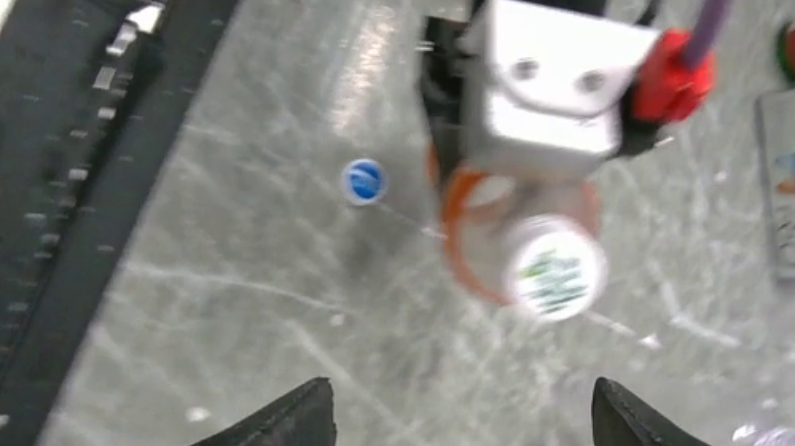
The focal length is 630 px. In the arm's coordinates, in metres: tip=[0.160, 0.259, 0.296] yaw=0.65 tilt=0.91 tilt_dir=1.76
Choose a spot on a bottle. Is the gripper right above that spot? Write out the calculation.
Bottle: at (523, 247)
Going straight down, the gripper lands at: (257, 308)
Gap right in the picture: about 0.039 m
Gap up in the picture: about 0.035 m
Picture right, in the arm's axes = (cos(yaw), sin(yaw)) = (cos(0.65), sin(0.65)) = (0.796, 0.605)
Picture up, in the arm's axes = (-sin(yaw), cos(yaw)) = (-0.605, 0.796)
Move = gap right * picture right + gap up * picture up = 0.039 * (0.796, 0.605) + 0.035 * (-0.605, 0.796) = (0.010, 0.051) m
Target = tip + move = (0.160, 0.259) + (0.010, 0.051) = (0.170, 0.310) m
Length of the move = sqrt(0.010^2 + 0.051^2) = 0.052 m
Lined up (within 0.02 m)? 0.052 >= 0.02, so no
